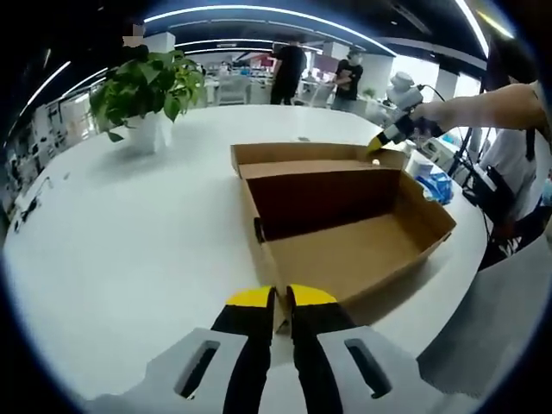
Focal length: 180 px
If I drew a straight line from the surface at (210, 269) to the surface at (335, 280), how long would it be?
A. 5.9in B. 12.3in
A.
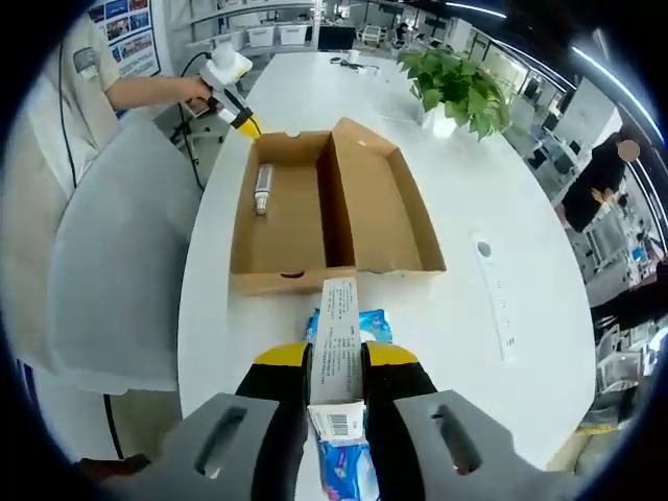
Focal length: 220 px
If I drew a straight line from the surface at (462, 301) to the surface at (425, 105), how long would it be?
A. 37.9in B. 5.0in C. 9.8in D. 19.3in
D.
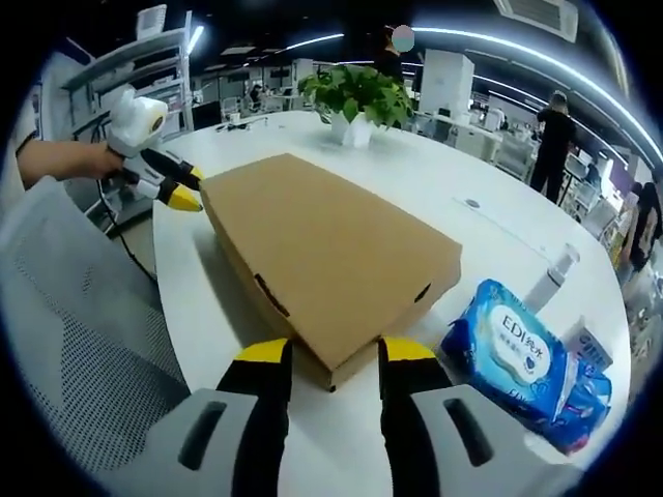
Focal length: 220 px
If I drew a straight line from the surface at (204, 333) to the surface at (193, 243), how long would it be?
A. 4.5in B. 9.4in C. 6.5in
C.
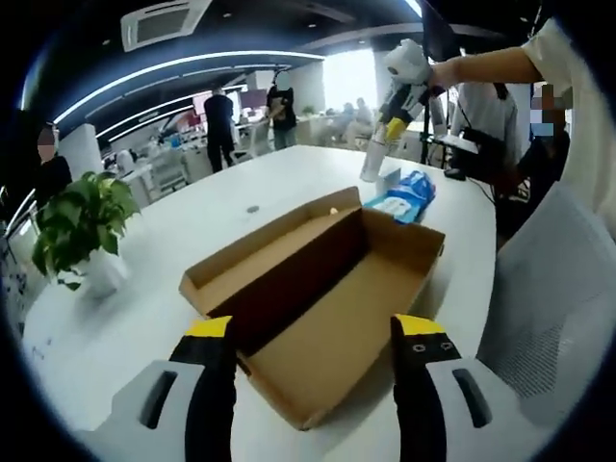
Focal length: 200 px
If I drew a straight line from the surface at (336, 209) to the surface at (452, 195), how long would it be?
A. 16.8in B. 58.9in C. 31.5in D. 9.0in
A.
